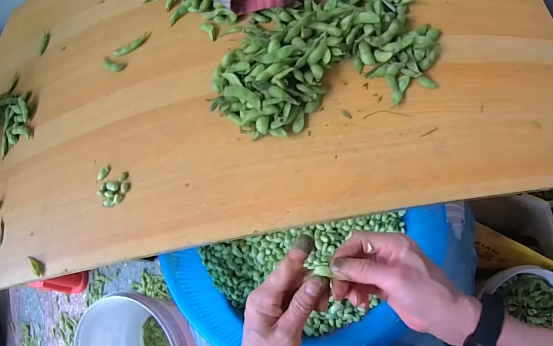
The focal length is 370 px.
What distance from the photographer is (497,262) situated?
780 mm

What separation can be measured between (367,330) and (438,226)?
19.2 cm

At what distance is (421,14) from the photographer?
0.435 metres

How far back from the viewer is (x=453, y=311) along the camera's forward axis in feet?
0.853

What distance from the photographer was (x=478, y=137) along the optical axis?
0.374 metres

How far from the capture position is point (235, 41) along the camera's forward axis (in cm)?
44.6

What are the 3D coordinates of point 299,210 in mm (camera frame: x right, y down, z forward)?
(24, 38, 377)

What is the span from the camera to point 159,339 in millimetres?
1047

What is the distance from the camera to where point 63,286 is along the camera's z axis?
1138 millimetres

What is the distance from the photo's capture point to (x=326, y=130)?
39.8cm

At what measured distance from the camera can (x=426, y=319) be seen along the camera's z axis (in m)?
0.270

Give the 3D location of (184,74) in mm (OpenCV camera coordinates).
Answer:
(-120, -128, 454)

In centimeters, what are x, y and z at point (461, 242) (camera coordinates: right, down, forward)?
(28.9, 10.3, 52.0)
